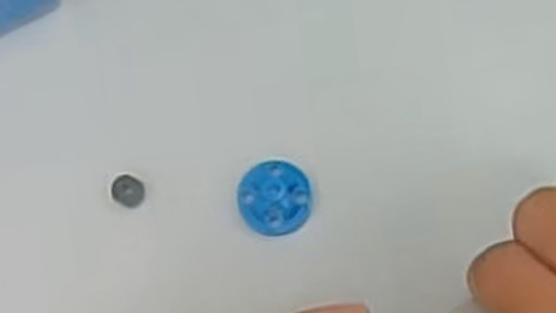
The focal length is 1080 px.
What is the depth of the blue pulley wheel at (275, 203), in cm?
35.4
